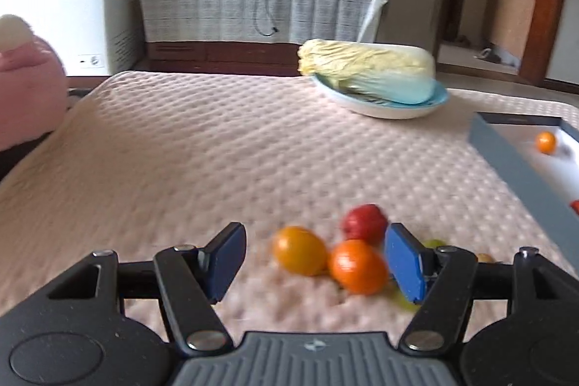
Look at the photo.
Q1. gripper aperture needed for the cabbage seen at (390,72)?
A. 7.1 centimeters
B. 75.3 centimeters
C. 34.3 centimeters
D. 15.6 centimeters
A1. A. 7.1 centimeters

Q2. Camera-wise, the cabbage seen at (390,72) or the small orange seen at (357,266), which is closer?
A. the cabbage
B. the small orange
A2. B. the small orange

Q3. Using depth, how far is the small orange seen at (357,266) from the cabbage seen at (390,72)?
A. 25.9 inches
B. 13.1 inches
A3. B. 13.1 inches

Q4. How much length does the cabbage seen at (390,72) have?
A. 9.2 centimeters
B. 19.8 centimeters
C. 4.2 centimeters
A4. B. 19.8 centimeters

